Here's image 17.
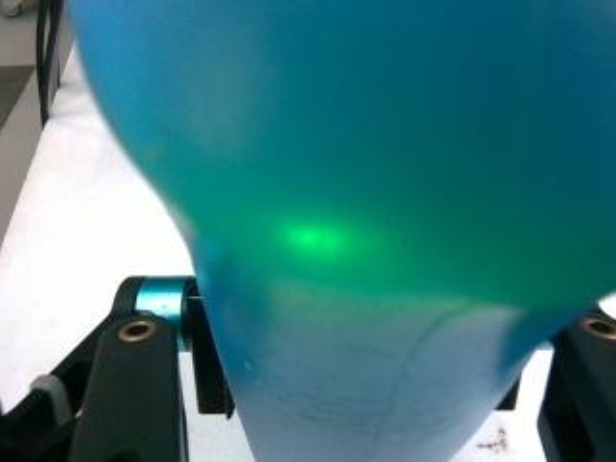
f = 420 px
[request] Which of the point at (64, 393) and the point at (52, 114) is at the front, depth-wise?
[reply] the point at (64, 393)
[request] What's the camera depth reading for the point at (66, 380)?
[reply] around 6.8 centimeters
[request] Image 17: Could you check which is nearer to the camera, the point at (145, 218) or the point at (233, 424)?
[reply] the point at (233, 424)
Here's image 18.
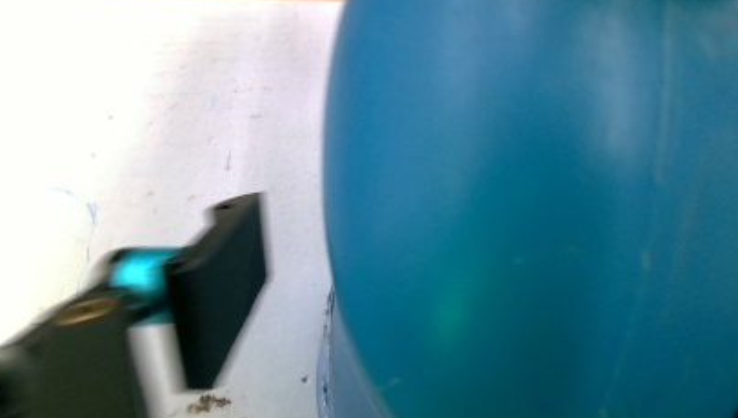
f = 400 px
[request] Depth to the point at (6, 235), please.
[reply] around 19.3 centimeters
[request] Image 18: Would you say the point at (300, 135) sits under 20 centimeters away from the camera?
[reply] no
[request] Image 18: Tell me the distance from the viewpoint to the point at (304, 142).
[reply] around 24.8 centimeters
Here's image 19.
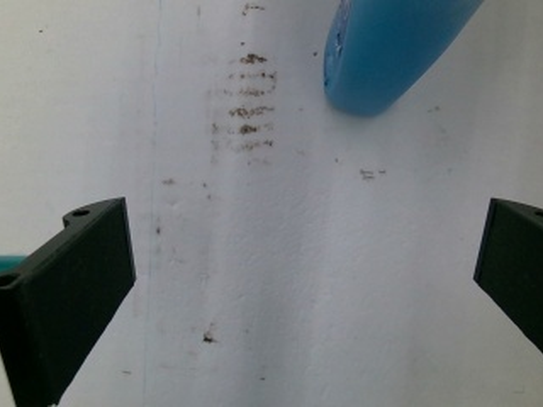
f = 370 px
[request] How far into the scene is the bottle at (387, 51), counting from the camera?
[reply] around 14.2 centimeters
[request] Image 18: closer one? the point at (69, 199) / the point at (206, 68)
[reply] the point at (69, 199)
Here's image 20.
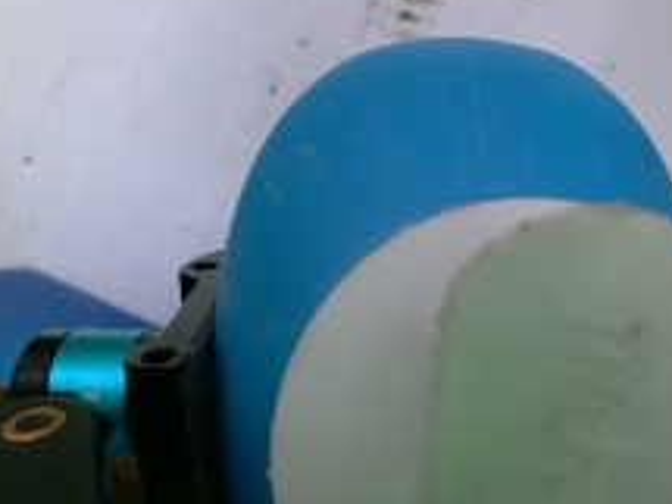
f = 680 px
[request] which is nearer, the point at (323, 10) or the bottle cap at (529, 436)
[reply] the bottle cap at (529, 436)
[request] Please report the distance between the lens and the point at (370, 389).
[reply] around 6.1 centimeters
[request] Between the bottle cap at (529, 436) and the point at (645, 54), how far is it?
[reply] around 37.7 centimeters
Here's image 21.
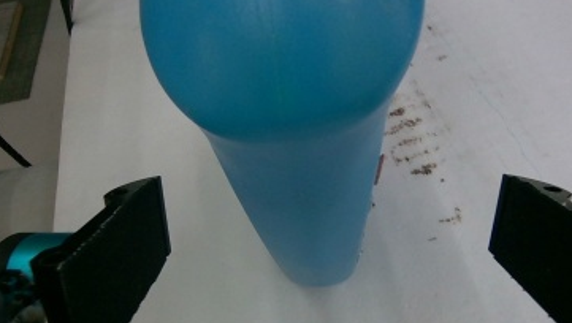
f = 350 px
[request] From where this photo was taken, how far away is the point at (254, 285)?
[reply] around 19.1 centimeters
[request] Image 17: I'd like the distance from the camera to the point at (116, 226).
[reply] around 25.0 centimeters
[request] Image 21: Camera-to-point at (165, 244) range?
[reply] around 10.1 centimeters
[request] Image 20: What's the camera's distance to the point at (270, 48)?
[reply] around 39.3 centimeters
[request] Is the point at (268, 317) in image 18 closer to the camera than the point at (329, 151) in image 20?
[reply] no
